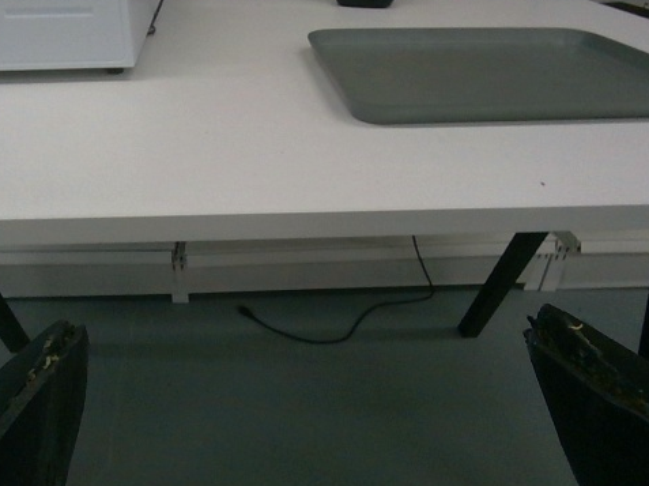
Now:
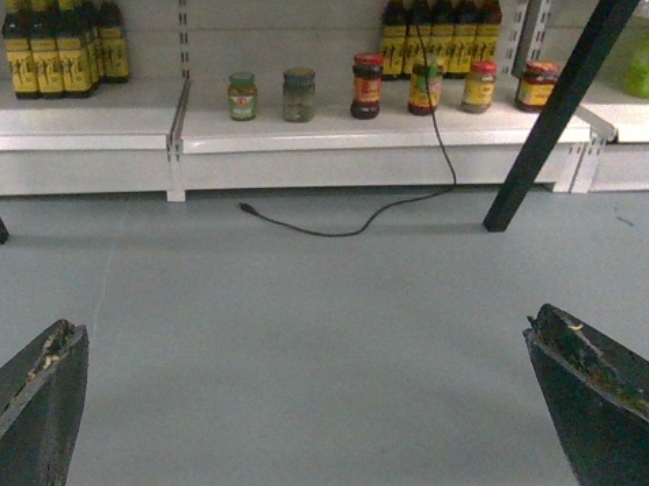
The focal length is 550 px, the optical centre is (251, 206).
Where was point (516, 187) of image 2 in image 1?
[485, 304]
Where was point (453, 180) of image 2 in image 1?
[430, 284]
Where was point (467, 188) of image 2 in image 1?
[446, 290]
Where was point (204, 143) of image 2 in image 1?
[206, 257]
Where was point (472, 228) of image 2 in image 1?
[448, 332]
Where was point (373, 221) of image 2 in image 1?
[359, 325]
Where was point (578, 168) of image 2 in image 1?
[547, 270]
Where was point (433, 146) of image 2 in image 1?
[412, 257]
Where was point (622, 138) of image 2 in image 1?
[583, 250]
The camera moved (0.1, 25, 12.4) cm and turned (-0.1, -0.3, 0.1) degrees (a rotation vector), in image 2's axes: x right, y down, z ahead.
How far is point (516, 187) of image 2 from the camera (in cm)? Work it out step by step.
Match in image 1: (485, 304)
Lens distortion: small
Corrected for the turn = (485, 304) rotated by (0.1, 0.3, -0.1) degrees = (489, 303)
Shift in y = 303 − 187 = 116 px
Pixels from centre = 303 − 206 = 97 px
Depth = (focal length × move down − pixels from centre × move ahead) / shift = (550 × 25 − 97 × 12.4) / 116 = (13750 − 1202.8) / 116 = 12547.2 / 116 = 108.2 cm
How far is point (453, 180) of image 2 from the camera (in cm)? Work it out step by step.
Match in image 1: (430, 284)
Lens distortion: small
Corrected for the turn = (430, 284) rotated by (0.1, 0.3, -0.1) degrees = (433, 283)
Shift in y = 283 − 180 = 103 px
Pixels from centre = 283 − 206 = 77 px
Depth = (focal length × move down − pixels from centre × move ahead) / shift = (550 × 25 − 77 × 12.4) / 103 = (13750 − 954.8) / 103 = 12795.2 / 103 = 124.2 cm
